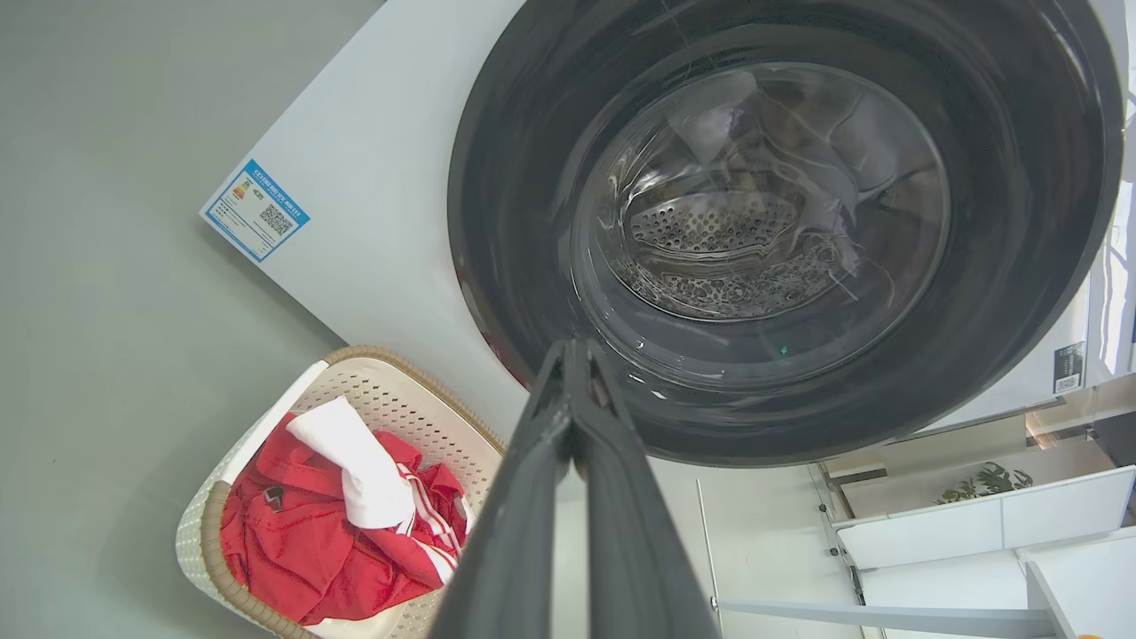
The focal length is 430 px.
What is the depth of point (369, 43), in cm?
32.0
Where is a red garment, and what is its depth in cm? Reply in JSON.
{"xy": [325, 569], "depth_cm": 37.3}
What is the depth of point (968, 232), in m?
0.305
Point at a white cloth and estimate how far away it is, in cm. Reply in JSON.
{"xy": [329, 427], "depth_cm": 40.8}
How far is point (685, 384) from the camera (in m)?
0.482
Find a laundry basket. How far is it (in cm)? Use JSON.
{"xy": [400, 400], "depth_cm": 45.2}
